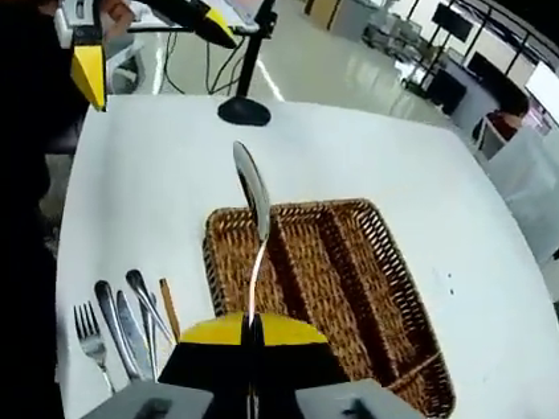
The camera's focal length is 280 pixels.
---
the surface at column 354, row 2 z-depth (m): 3.59
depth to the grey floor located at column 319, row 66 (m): 2.98
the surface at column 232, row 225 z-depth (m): 0.35
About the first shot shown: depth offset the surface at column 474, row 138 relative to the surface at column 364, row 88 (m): -1.40
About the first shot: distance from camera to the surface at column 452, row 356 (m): 0.36
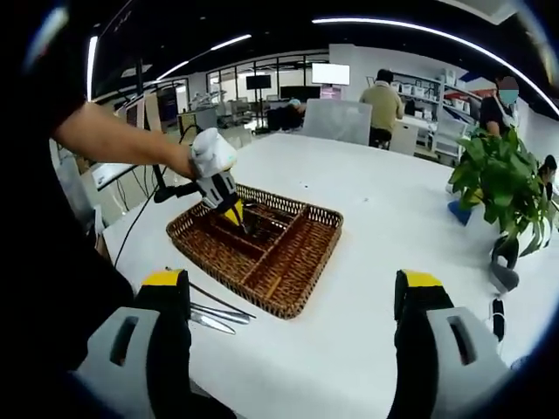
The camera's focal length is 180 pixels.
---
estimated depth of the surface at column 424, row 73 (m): 2.90
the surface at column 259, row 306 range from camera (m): 0.26
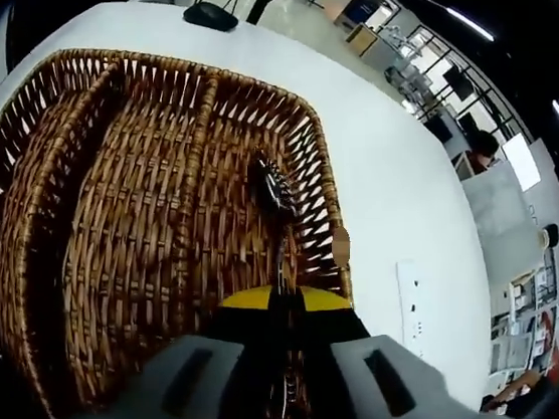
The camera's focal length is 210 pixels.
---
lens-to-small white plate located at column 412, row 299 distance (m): 0.20
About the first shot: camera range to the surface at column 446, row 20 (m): 2.69
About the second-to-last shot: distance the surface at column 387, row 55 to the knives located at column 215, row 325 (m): 5.56
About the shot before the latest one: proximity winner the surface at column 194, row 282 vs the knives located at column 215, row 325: knives located at column 215, row 325
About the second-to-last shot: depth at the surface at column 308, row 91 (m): 4.15
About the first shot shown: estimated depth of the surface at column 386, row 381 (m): 0.28
